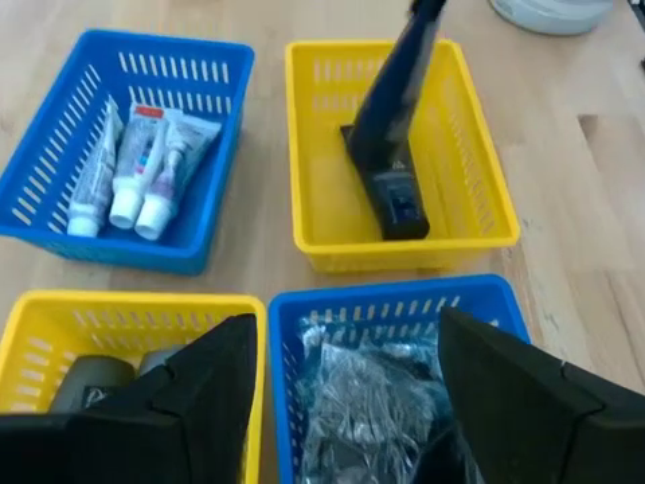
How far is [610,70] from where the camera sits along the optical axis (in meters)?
0.371

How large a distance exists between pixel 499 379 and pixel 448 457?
0.113m

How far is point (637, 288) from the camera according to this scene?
27.5 centimetres

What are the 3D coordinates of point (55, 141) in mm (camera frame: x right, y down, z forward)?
(-157, -59, 247)

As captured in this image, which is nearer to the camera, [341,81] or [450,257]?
[450,257]

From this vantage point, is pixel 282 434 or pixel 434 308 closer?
pixel 282 434

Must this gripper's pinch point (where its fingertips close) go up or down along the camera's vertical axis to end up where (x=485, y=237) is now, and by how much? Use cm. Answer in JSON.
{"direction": "up", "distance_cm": 2.3}

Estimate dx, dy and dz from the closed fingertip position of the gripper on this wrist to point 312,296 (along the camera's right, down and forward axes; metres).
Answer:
(-0.010, 0.005, 0.089)

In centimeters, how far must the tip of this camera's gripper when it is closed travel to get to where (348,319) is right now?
10.2

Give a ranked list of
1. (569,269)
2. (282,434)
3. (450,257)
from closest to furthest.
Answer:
(282,434) → (450,257) → (569,269)

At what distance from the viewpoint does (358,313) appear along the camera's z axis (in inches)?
8.20

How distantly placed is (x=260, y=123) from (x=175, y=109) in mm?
61

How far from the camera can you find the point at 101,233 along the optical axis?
26.2cm

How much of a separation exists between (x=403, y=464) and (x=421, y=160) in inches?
8.13

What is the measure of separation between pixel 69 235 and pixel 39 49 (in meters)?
0.234

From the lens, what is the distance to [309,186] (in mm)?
296

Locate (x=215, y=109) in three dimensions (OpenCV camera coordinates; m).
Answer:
(-0.077, -0.095, 0.309)

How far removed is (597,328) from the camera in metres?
0.260

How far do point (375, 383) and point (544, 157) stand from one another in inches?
9.03

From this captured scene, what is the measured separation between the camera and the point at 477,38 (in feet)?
1.259

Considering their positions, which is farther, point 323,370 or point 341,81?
point 341,81

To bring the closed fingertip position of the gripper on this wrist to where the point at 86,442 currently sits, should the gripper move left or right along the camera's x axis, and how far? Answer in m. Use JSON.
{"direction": "left", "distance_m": 0.026}

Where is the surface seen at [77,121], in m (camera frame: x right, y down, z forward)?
(-0.153, -0.075, 0.263)

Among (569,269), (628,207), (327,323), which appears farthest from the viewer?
(628,207)

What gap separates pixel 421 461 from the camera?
0.541ft

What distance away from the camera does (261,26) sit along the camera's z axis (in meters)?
0.376

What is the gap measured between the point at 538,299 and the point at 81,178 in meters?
0.288
